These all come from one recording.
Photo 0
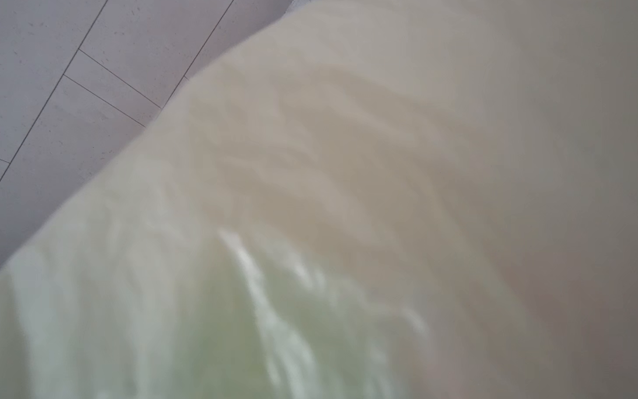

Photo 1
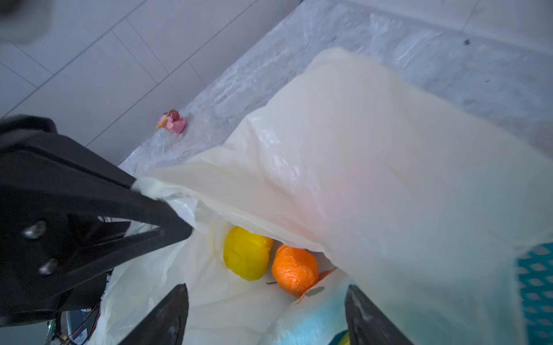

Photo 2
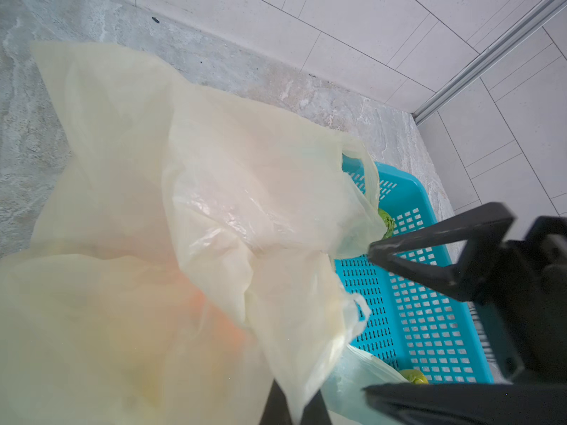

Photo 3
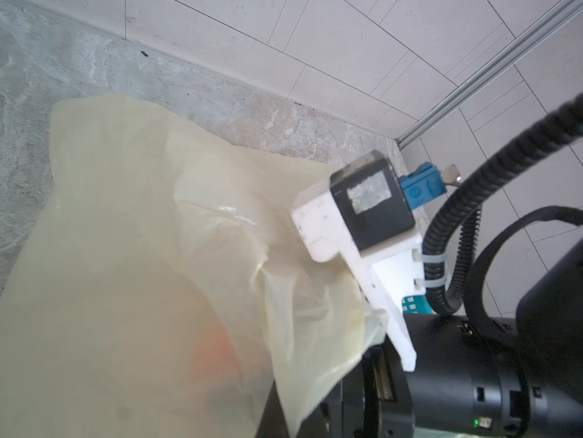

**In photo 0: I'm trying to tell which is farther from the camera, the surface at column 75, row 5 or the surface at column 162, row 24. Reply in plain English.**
It would be the surface at column 162, row 24.

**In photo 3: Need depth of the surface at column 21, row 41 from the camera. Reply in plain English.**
It's roughly 310 millimeters from the lens.

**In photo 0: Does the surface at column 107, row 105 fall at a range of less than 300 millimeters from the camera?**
No.

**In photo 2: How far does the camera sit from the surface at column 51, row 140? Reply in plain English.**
It's about 261 millimeters away.

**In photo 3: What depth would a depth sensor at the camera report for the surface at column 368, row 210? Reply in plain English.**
98 millimeters from the camera.

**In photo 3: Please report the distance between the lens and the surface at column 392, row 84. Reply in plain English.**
The depth is 647 millimeters.

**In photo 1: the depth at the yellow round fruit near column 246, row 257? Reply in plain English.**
Looks like 238 millimeters.

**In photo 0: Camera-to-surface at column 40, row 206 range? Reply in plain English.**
Its depth is about 410 millimeters.

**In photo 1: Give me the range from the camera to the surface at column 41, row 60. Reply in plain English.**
Somewhere near 368 millimeters.

